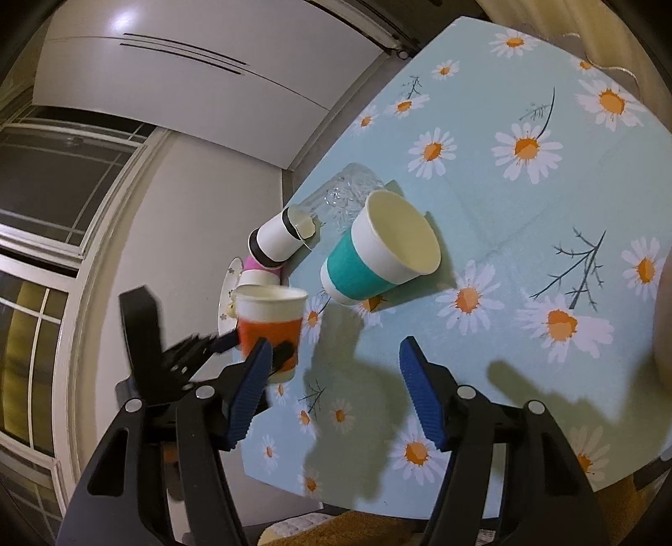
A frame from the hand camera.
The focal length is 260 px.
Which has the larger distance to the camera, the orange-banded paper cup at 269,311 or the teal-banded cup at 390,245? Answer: The orange-banded paper cup.
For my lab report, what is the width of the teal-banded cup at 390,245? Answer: 6.3 cm.
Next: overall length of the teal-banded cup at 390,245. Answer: 9.8 cm.
